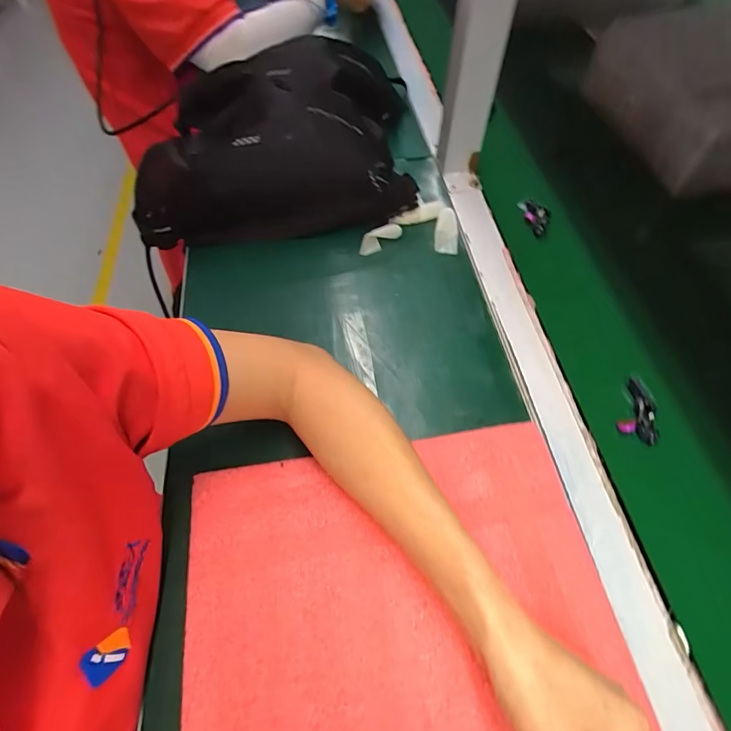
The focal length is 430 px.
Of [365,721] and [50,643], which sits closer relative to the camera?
[50,643]

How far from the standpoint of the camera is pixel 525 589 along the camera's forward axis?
284 millimetres

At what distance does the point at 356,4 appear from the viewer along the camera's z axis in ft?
2.59

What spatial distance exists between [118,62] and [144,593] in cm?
80.4

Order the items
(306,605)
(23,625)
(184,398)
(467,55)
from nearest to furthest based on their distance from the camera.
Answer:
(23,625) → (184,398) → (306,605) → (467,55)

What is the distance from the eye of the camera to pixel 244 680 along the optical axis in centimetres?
26.1

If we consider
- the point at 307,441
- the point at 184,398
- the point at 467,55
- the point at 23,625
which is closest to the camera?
the point at 23,625

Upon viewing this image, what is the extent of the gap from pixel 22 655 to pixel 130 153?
0.99 m

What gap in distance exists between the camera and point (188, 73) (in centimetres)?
65.4

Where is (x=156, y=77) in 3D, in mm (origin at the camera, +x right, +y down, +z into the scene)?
(-330, -455, 685)

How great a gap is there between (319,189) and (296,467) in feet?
0.97

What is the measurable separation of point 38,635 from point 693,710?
14.14 inches

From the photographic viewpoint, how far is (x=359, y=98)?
1.841 ft

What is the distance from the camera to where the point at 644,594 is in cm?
29.1

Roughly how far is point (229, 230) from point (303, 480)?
0.31 metres

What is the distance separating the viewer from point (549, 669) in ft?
0.70

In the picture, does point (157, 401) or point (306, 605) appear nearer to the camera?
point (157, 401)

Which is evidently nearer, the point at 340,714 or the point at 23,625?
the point at 23,625

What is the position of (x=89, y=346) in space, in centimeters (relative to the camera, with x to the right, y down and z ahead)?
(-13.1, -0.9, 20.6)

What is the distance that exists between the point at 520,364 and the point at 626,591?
0.19 m

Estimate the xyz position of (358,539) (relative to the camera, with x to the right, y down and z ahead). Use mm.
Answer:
(-5, 122, 304)

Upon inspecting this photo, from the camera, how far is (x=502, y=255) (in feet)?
1.50

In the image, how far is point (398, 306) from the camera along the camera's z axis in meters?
0.43
